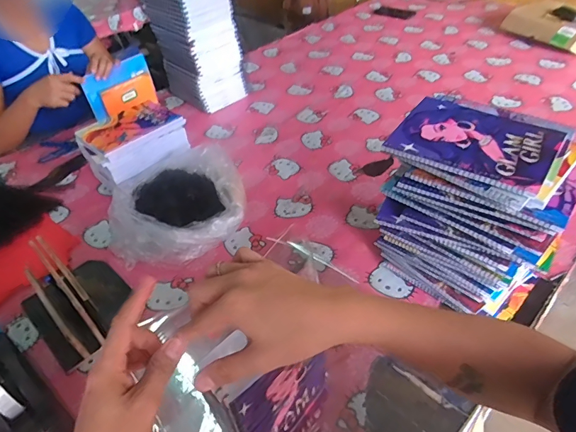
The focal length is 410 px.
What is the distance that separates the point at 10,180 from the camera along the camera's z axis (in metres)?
1.042

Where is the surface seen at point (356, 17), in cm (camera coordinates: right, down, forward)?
(29.0, -83.7, 171.1)

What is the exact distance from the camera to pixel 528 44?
1496 mm

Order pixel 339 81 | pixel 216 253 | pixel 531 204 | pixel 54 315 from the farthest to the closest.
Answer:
pixel 339 81, pixel 216 253, pixel 54 315, pixel 531 204

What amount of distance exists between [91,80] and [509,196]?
1.095 meters

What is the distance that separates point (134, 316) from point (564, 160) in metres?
0.545

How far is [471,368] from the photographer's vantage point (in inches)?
13.22

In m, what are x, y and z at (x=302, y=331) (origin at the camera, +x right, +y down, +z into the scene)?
(0.011, 0.086, 0.302)

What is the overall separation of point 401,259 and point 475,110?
26.9 cm

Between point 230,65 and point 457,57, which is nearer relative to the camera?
point 230,65

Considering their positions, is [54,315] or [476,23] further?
[476,23]

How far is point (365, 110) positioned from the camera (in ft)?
3.870

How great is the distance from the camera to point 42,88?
1051mm

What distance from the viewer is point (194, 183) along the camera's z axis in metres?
0.825

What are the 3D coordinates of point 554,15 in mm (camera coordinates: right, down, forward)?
(977, -736, 1488)

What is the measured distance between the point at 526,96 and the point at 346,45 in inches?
25.92

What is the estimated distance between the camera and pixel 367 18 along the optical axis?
67.74 inches

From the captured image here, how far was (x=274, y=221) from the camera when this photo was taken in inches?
34.47

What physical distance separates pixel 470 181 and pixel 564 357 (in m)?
0.227

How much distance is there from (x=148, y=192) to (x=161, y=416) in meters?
0.451

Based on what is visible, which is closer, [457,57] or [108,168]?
[108,168]

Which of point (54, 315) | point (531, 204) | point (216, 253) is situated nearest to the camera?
point (531, 204)

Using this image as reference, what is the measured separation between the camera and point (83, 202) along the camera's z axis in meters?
0.963
